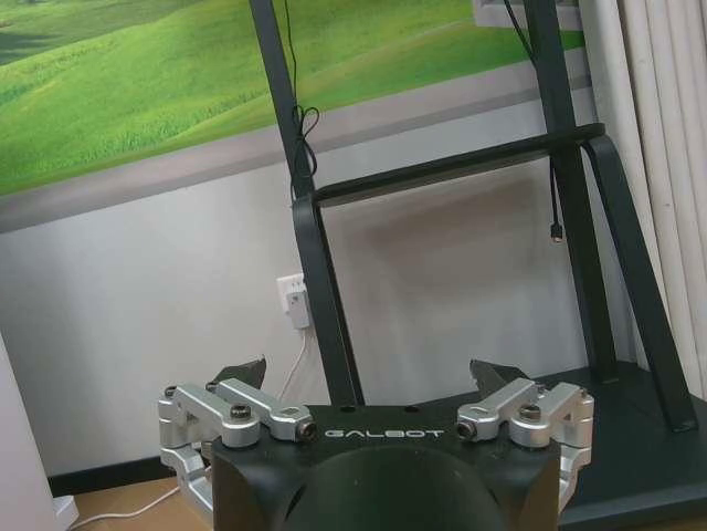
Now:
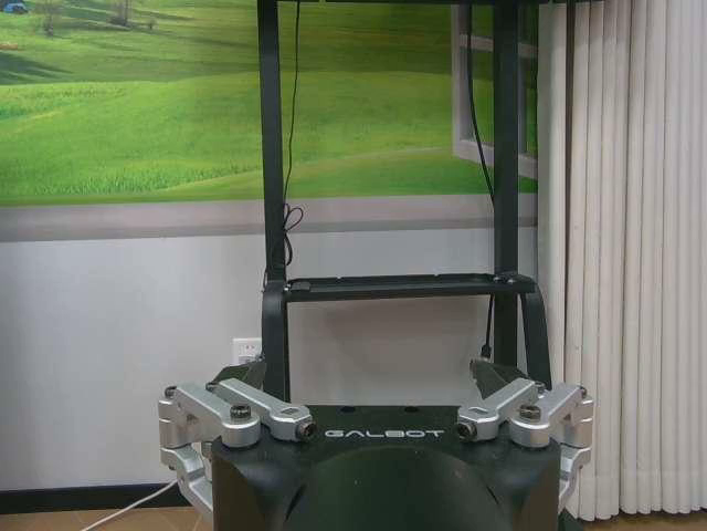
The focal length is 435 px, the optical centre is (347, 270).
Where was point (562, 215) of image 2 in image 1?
[621, 50]
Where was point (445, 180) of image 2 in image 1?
[473, 57]
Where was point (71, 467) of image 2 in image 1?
[145, 438]
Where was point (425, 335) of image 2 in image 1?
[484, 236]
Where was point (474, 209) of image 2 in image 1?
[514, 82]
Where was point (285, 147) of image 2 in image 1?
[290, 61]
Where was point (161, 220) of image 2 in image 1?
[180, 169]
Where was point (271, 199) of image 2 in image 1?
[281, 106]
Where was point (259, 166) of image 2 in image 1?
[266, 89]
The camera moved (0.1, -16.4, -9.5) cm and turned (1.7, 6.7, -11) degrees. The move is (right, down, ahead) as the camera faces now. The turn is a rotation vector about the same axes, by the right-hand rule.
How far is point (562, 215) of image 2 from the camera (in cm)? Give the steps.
In image 1: (621, 50)
Lens distortion: small
With the camera's turn undone = (621, 50) rotated by (-1.7, -6.7, 11) degrees = (584, 127)
Disparity in y = 127 - 215 = -88 px
Pixels from centre = 127 - 270 = -143 px
Depth = (focal length * move down - pixels from centre * move ahead) / disparity = (435 * (-16.4) - (-143) * (-9.5)) / (-88) = (-7134 - 1358.5) / (-88) = -8492.5 / (-88) = 96.5 cm
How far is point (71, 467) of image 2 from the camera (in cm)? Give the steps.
In image 1: (145, 438)
Lens distortion: small
With the camera's turn undone = (145, 438) rotated by (-1.7, -6.7, 11) degrees = (44, 415)
Disparity in y = 415 - 467 = -52 px
Pixels from centre = 415 - 270 = 145 px
Depth = (focal length * move down - pixels from centre * move ahead) / disparity = (435 * (-16.4) - 145 * (-9.5)) / (-52) = (-7134 - (-1377.5)) / (-52) = -5756.5 / (-52) = 110.7 cm
